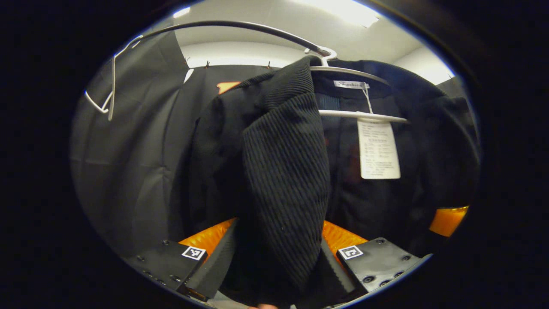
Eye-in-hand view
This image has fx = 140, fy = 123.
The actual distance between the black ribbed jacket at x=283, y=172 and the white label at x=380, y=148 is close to 11cm.
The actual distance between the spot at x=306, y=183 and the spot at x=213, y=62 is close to 146cm.
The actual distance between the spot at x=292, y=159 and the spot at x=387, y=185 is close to 11cm.
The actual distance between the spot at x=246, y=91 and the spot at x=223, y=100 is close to 3cm.
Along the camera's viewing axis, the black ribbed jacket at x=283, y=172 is 9cm out.
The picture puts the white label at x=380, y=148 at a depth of 11cm.
